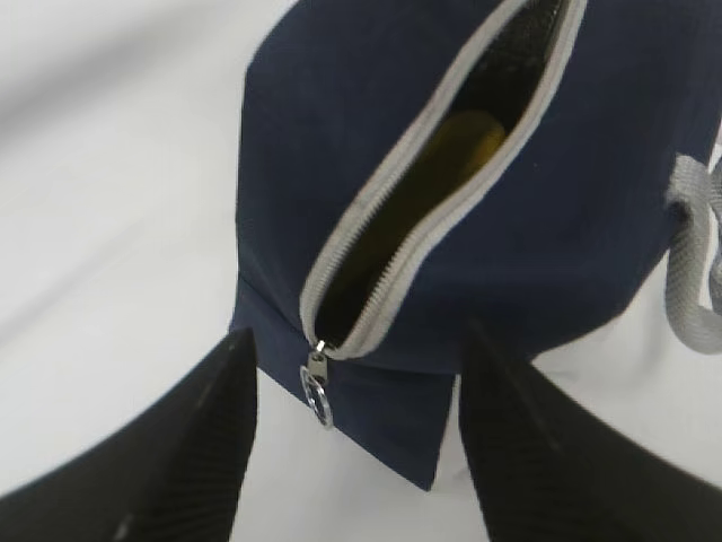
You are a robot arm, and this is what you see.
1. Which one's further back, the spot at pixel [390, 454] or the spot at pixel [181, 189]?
the spot at pixel [181, 189]
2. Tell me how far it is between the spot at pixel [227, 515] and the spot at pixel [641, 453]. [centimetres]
6.8 centimeters
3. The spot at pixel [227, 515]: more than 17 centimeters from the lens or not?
no
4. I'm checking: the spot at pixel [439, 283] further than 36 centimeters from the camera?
no
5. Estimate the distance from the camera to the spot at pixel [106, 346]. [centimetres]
32.1 centimeters
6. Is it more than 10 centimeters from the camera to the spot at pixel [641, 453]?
no
